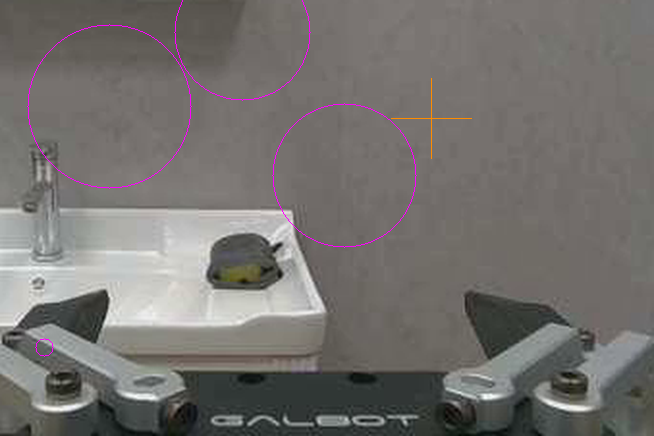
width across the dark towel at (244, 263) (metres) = 0.098
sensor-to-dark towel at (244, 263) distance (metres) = 1.067
